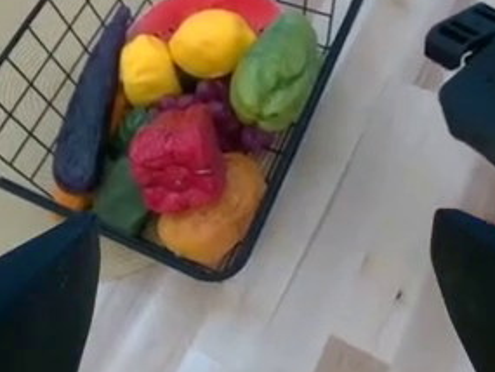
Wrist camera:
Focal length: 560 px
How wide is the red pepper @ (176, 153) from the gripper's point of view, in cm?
6.1 centimeters
